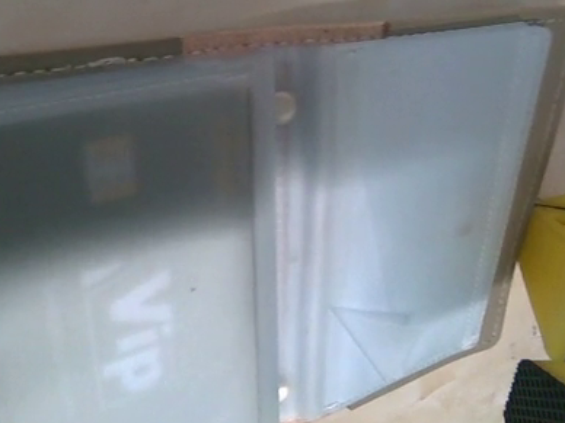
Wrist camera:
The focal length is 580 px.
How much is the distance from the point at (305, 419) to the grey credit card seen at (105, 304) (cm)?

7.1 centimeters

Estimate, in the real 3D scene, the distance from the point at (134, 404) to the point at (459, 12). [cm]

11.2 centimeters

Can you measure the point at (203, 240) to the point at (383, 111) (cm)?

4.7 centimeters

For the point at (459, 12) and the grey credit card seen at (105, 304), which is farther from the camera?

the point at (459, 12)

Roughly how far is the point at (57, 305) from the point at (131, 2) in the actual scene (cm)?

5.5 centimeters

